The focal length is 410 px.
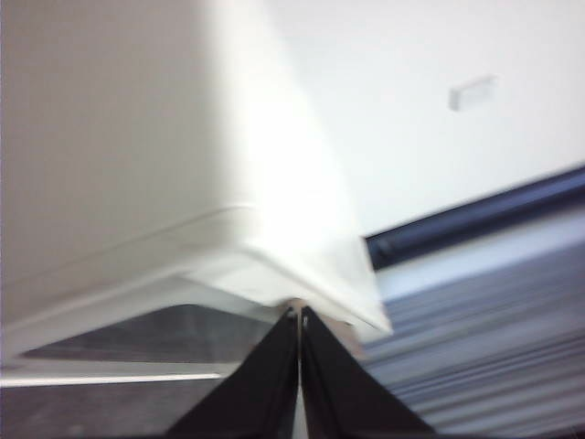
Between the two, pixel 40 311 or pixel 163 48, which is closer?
pixel 40 311

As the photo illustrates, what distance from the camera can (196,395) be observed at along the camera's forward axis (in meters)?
0.425

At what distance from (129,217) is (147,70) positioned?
0.058 m

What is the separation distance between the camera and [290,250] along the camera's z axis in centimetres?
15.3

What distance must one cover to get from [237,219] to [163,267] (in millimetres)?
28

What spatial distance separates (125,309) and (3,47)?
5.82 inches

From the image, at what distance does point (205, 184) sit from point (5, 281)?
80 mm

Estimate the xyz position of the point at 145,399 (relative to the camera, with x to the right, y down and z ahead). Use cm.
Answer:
(-12.9, 15.1, 35.2)

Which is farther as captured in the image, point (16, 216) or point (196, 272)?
point (16, 216)

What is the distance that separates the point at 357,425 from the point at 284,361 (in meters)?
0.025

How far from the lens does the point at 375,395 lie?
7.5cm

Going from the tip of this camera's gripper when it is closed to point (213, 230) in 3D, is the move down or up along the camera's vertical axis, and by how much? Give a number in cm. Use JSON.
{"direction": "up", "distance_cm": 2.6}

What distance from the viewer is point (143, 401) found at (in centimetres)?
34.7

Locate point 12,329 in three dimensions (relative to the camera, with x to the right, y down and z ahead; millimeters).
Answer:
(-97, 37, 141)

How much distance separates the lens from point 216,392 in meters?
0.078

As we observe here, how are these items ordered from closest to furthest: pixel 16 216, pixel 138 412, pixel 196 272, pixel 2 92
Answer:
pixel 196 272
pixel 16 216
pixel 2 92
pixel 138 412

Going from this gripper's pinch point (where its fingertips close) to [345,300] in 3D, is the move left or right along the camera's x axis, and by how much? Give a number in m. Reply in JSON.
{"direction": "right", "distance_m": 0.025}

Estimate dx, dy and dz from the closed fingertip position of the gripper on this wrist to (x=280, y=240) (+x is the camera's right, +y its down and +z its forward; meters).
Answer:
(-0.008, -0.022, 0.020)

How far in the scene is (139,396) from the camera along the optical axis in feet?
1.133

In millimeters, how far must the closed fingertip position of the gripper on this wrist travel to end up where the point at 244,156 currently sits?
55

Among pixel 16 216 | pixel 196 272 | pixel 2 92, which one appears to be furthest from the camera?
pixel 2 92

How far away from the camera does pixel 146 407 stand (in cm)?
35.0

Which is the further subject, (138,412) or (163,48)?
(138,412)

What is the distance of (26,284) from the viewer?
141 mm

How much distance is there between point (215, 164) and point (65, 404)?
238mm

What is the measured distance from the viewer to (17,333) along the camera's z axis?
0.143m

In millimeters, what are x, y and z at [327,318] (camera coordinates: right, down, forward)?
(17, 60, 251)
